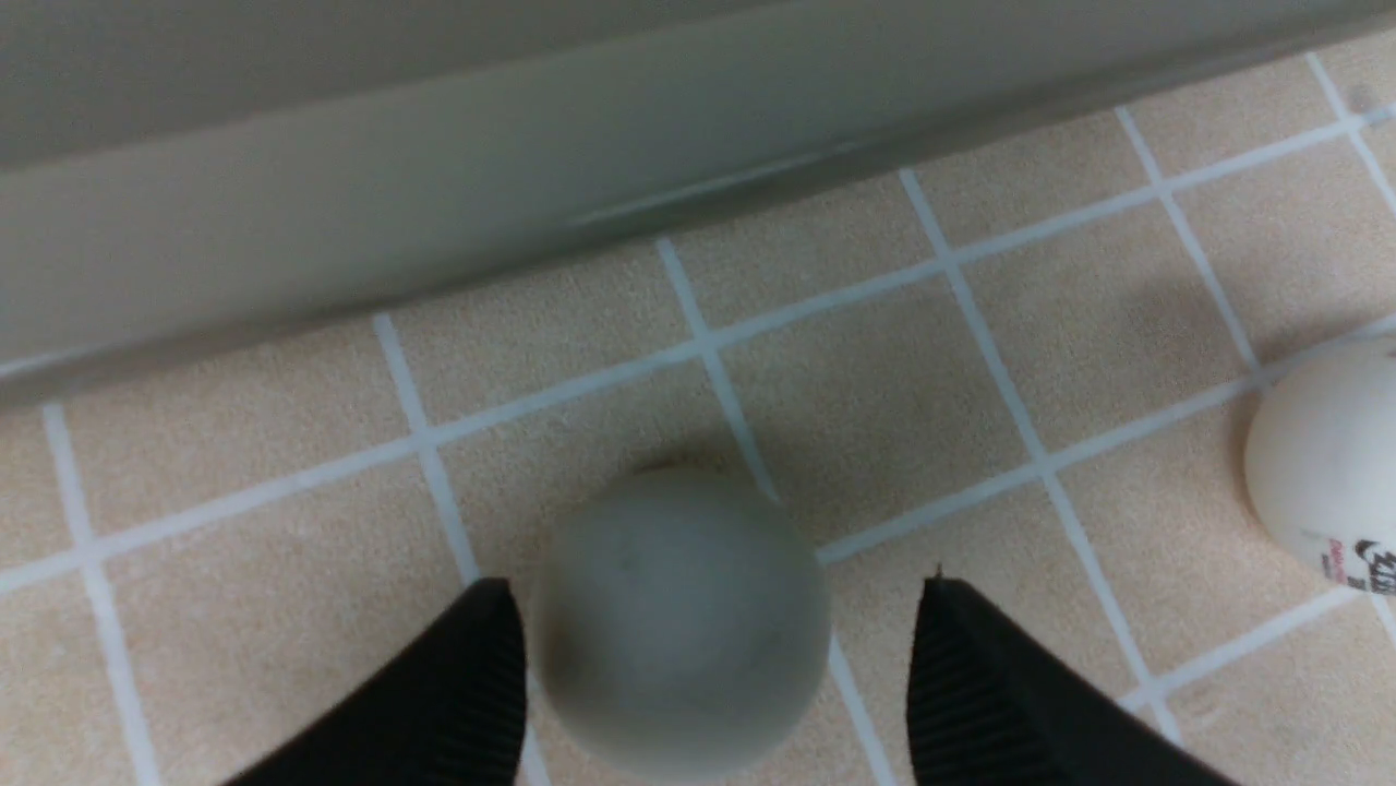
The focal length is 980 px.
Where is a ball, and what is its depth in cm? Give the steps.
Pixel: (681, 596)
Opposite edges: (537, 584), (823, 668)
Size in pixels = sqrt((823 - 537)**2 + (668 - 584)**2) = 298 px
True size ~ 3.5 cm
Distance = focal length * true size / size in pixels = 980 * 3.5 / 298 = 11.5 cm
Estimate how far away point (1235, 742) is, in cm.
15.6
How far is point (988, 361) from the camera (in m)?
0.165
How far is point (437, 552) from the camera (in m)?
0.140
